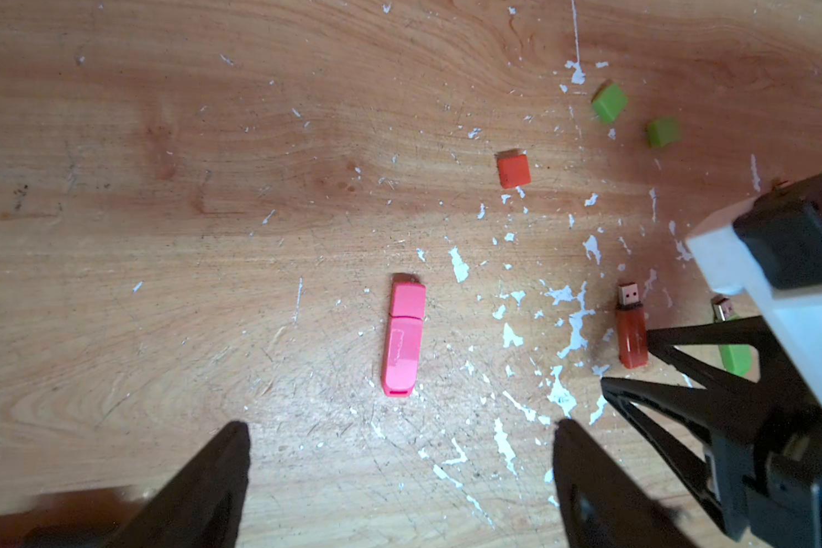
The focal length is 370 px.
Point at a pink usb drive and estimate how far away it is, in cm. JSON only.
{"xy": [407, 291], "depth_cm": 20.5}
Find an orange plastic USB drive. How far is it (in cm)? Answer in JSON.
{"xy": [628, 310], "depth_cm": 24.9}
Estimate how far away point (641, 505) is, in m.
0.066
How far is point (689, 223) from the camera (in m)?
0.269
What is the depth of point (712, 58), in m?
0.273
